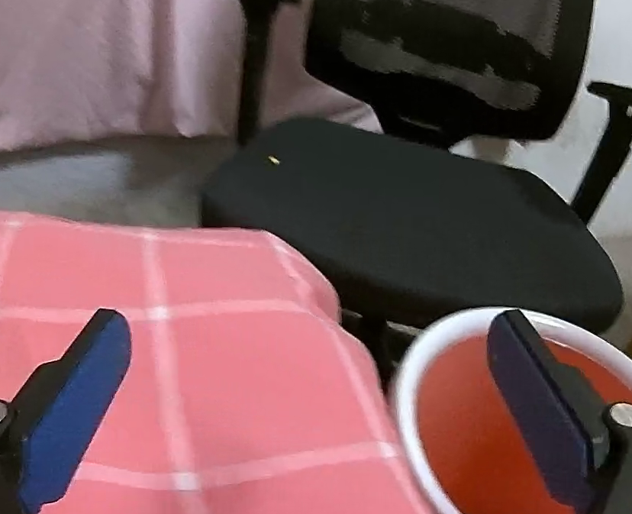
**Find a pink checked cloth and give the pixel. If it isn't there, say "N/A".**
<180, 404>

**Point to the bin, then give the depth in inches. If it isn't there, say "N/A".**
<462, 442>, 18.8 in

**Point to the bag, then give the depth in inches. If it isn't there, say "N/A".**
N/A

